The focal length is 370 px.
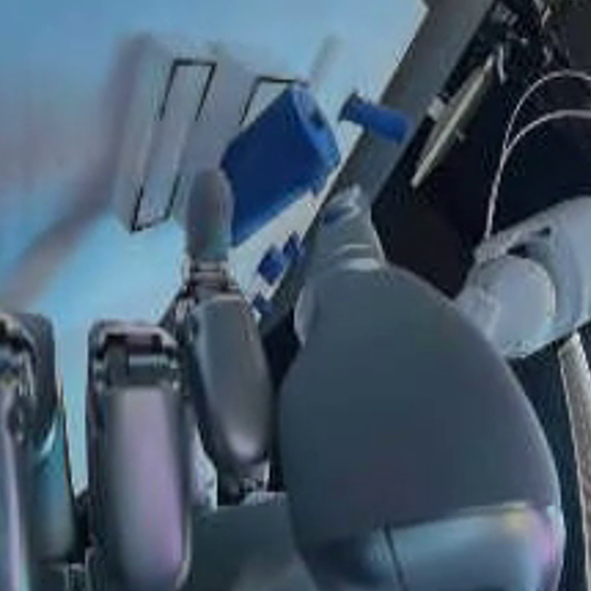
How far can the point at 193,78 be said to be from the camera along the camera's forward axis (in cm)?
10.5

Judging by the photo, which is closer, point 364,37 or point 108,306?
point 108,306

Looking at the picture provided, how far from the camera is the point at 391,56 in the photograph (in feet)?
0.904

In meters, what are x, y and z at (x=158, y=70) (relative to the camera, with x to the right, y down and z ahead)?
(-0.040, -0.053, 0.097)

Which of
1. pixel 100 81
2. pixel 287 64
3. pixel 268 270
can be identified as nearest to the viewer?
pixel 100 81

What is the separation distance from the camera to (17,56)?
66 mm

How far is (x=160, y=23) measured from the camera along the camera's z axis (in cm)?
9.6

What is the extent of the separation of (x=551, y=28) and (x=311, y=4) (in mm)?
683

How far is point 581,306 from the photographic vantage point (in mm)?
328

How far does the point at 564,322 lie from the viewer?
331 millimetres

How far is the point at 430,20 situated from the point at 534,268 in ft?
0.709

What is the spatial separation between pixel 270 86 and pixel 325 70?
8.2 centimetres

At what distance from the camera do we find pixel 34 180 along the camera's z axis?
0.297 ft

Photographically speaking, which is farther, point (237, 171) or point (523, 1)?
point (523, 1)

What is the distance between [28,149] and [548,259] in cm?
42.0

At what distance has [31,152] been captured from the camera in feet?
0.277

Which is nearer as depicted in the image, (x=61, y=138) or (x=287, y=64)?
(x=61, y=138)

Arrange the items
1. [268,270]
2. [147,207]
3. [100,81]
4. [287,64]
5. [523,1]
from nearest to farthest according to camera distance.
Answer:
[100,81] < [147,207] < [287,64] < [268,270] < [523,1]

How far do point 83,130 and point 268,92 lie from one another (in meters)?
0.069

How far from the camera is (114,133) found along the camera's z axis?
107mm

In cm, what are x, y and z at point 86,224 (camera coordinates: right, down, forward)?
(-7.5, -2.0, 12.0)

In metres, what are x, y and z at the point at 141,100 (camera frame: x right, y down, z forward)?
(-0.048, -0.049, 0.104)

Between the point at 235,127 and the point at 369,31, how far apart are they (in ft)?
0.451
